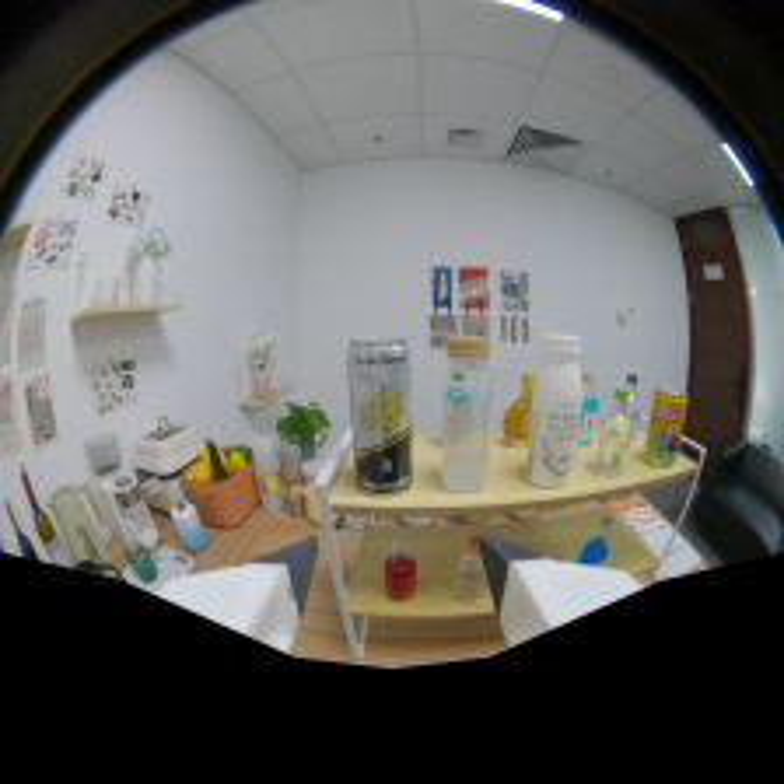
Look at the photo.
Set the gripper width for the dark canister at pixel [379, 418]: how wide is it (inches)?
Side to side, the width of the dark canister at pixel [379, 418] is about 2.0 in.
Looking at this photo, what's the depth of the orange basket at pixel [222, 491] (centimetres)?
From the viewpoint of this photo, the orange basket at pixel [222, 491] is 63.5 cm away.
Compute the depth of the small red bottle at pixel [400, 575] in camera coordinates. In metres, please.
The small red bottle at pixel [400, 575] sits 0.308 m from the camera.
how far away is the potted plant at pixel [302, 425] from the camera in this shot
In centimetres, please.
The z-distance from the camera to the potted plant at pixel [302, 425] is 146.6 cm.
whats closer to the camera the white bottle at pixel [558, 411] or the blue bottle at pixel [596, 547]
Measured from the camera, the closer of the white bottle at pixel [558, 411] and the blue bottle at pixel [596, 547] is the white bottle.
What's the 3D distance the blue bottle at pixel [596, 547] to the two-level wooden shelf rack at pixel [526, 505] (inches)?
The segment joining the blue bottle at pixel [596, 547] and the two-level wooden shelf rack at pixel [526, 505] has a length of 6.7 in.
